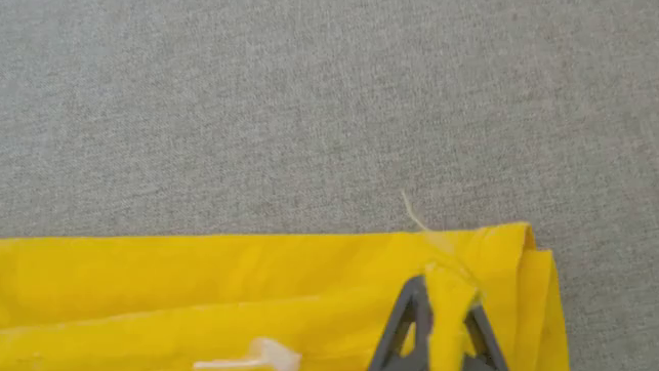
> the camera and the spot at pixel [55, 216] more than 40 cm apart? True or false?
False.
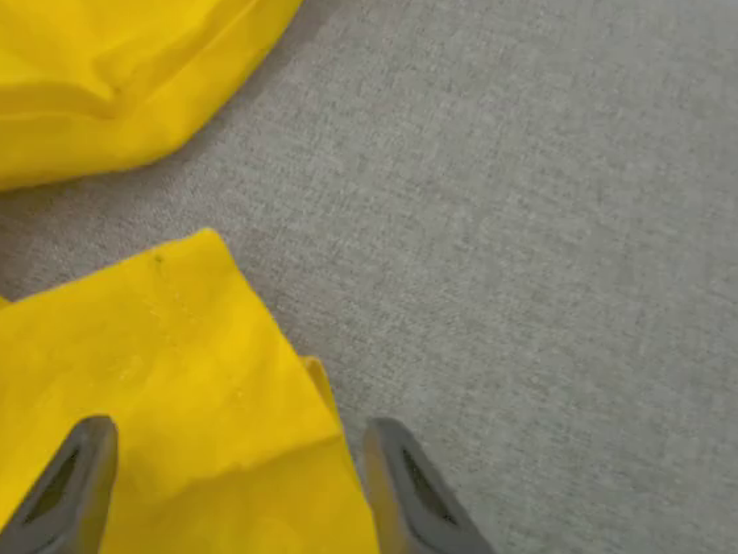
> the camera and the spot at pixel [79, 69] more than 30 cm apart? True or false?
False.
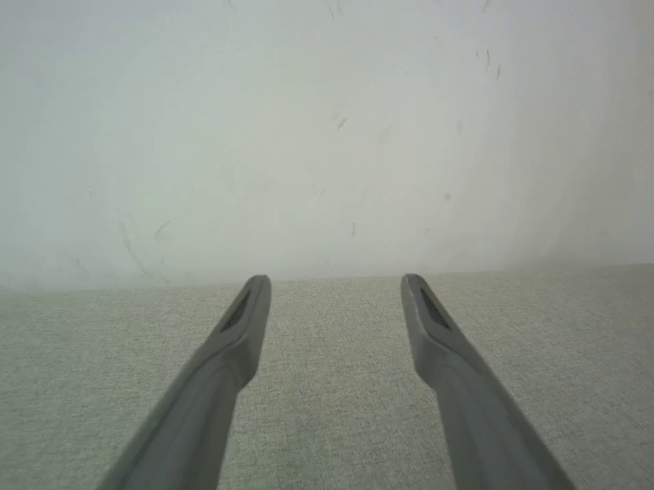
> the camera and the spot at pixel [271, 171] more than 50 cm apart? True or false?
False.
